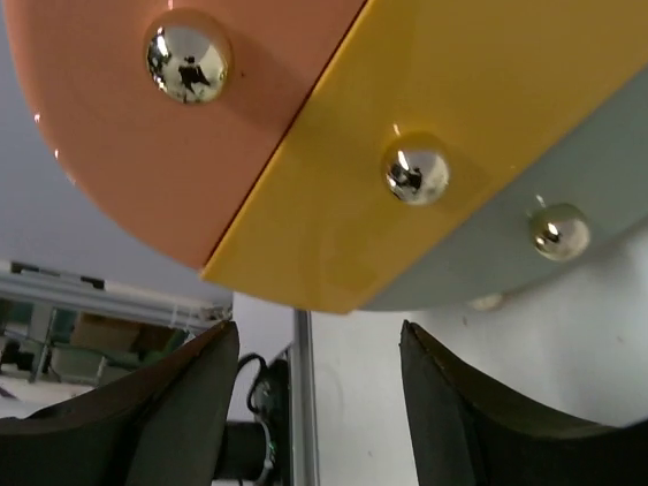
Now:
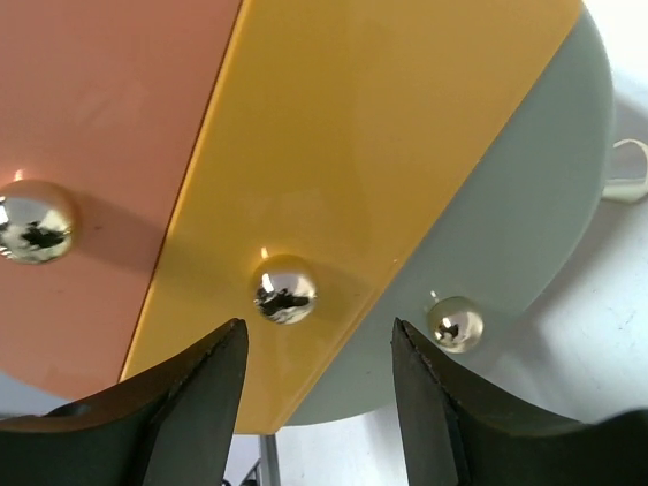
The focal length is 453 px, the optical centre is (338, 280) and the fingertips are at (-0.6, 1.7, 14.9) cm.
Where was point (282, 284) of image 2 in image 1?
[416, 163]
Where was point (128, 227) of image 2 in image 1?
[273, 78]
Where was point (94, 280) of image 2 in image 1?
[226, 133]
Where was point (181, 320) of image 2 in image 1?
[297, 189]
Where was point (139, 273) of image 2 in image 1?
[270, 131]
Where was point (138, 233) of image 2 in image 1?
[282, 86]
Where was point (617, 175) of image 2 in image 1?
out of view
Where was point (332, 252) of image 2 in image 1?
[466, 140]
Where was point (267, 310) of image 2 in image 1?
[397, 187]
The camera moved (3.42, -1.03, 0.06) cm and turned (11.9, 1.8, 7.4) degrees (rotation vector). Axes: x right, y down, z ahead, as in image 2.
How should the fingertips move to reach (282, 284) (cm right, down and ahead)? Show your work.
In image 1: (416, 163)
Lens distortion: small
Corrected for the turn = (416, 163) rotated by (-11.9, -1.8, -7.4) degrees = (390, 252)
Shift in x = 390 - 282 = 108 px
Pixels from centre = 390 - 338 = 52 px
Depth = (focal length · move right - pixels from centre · move ahead) / shift = (453 · 3.42 - 52 · 0.06) / 108 = (1549.26 - 3.12) / 108 = 1546.14 / 108 = 14.3 cm
Right of the camera = (x - centre x) · depth / focal length = (282 - 338) · 14.3 / 453 = -1.8 cm
Down from the camera = (y - centre y) · depth / focal length = (284 - 280) · 14.3 / 453 = 0.1 cm
Offset = (right, down, depth) - fingertips = (-1.8, 0.1, 14.3) - (-0.6, 1.7, 14.9) = (-1.2, -1.6, -0.6) cm
Between the fingers? maybe
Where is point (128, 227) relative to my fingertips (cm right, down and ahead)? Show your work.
In image 1: (273, 78)
Lens distortion: small
Corrected for the turn = (273, 78) rotated by (-11.9, -1.8, -7.4) degrees = (245, 192)
Shift in x = 245 - 128 = 117 px
Pixels from centre = 245 - 338 = -93 px
Depth = (focal length · move right - pixels from centre · move ahead) / shift = (453 · 3.42 - (-93) · 0.06) / 117 = (1549.26 - (-5.58)) / 117 = 1554.84 / 117 = 13.3 cm
Right of the camera = (x - centre x) · depth / focal length = (128 - 338) · 13.3 / 453 = -6.2 cm
Down from the camera = (y - centre y) · depth / focal length = (227 - 280) · 13.3 / 453 = -1.6 cm
Offset = (right, down, depth) - fingertips = (-6.2, -1.6, 13.3) - (-0.6, 1.7, 14.9) = (-5.6, -3.3, -1.6) cm
Between the fingers? no
